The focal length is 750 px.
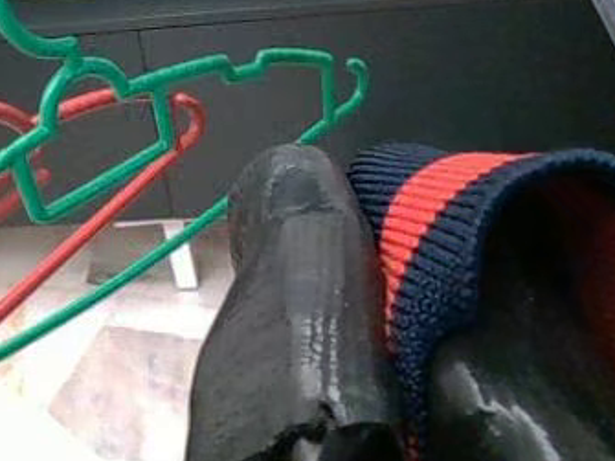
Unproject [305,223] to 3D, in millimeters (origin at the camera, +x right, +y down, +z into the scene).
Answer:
(0, -1, 69)

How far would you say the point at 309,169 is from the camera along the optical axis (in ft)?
0.257

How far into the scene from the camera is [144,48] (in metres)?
0.961

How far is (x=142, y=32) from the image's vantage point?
94.7 cm

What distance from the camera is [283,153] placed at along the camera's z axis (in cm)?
8.3

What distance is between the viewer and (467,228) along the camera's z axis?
6.2cm

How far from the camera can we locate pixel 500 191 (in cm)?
6.3

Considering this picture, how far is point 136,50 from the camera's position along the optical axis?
0.964 metres

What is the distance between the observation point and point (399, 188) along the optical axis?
0.245 feet

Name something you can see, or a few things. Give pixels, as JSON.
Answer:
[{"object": "slim green hanger", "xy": [39, 208]}]

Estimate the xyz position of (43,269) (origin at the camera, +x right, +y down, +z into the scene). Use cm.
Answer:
(-11.3, 1.6, 30.9)
